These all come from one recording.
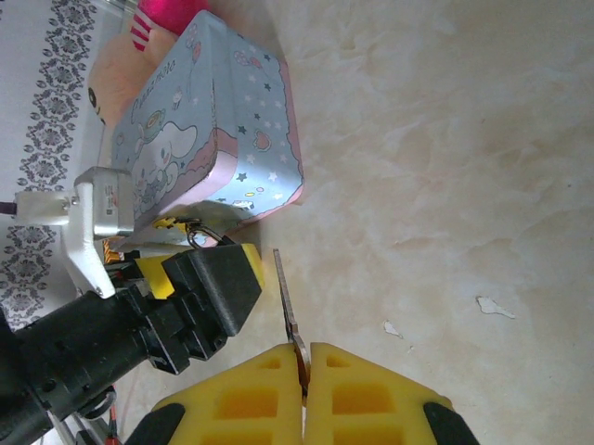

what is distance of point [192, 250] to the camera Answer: 20.2 centimetres or so.
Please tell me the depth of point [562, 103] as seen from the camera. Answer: Roughly 15.2 centimetres.
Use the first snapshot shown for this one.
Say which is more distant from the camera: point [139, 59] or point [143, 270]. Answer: Point [139, 59], I'd say.
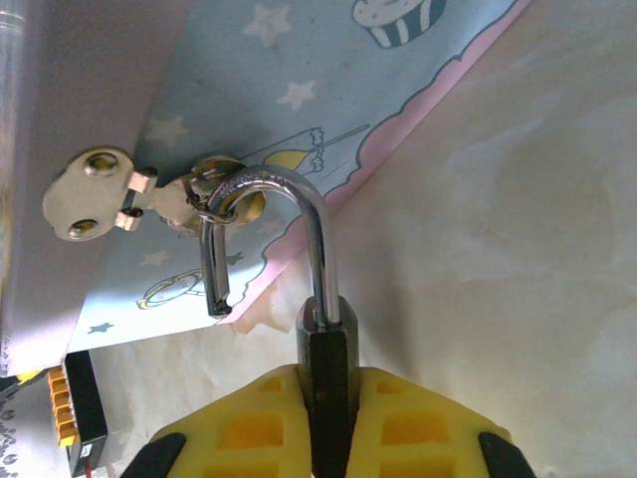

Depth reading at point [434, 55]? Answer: 7.5 centimetres or so.
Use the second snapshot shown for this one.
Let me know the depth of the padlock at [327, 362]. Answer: About 7.4 centimetres from the camera.
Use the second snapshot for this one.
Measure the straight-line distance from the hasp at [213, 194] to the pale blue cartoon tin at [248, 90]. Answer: Around 2.1 centimetres.
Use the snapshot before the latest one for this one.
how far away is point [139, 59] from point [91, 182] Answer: I get 22.0 centimetres.
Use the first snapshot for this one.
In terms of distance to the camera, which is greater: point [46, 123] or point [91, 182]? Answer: Point [46, 123].
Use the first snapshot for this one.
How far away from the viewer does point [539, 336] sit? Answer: About 14.5 centimetres.
